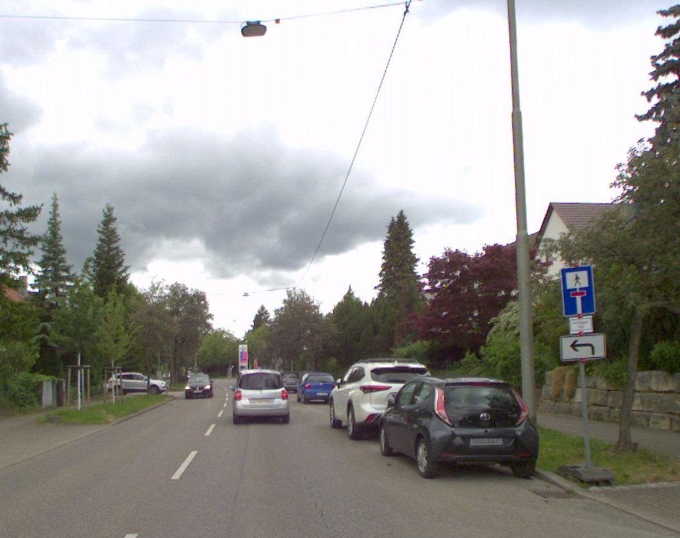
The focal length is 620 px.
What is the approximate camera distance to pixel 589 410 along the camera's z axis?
1667 cm

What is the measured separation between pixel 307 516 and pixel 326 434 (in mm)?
8455

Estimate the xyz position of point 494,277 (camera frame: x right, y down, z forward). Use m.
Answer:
(6.68, 0.50, 29.22)

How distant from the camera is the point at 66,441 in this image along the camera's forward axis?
14031 millimetres

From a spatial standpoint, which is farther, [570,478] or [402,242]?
[402,242]

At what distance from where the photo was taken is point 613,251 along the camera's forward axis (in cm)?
1096

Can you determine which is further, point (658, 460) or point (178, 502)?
point (658, 460)

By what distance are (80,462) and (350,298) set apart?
2009 inches

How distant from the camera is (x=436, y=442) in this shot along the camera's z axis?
8.62 metres

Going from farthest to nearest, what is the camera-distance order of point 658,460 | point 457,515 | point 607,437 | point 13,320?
point 13,320, point 607,437, point 658,460, point 457,515

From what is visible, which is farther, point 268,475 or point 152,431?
point 152,431

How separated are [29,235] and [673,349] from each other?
20.4 metres

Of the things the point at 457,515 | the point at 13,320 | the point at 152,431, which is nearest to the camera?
the point at 457,515

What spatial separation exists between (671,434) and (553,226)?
3855cm

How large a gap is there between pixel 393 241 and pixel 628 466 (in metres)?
56.3

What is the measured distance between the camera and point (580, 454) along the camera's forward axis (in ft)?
32.9

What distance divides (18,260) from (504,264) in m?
19.0

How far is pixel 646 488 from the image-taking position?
26.1 ft

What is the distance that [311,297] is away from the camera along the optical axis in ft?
185

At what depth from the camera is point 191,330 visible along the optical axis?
5933 cm

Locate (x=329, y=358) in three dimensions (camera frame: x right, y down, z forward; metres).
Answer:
(-1.25, 8.20, 57.23)

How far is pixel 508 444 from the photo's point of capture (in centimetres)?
871

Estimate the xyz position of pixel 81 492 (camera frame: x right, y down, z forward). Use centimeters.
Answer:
(-353, 297, 774)
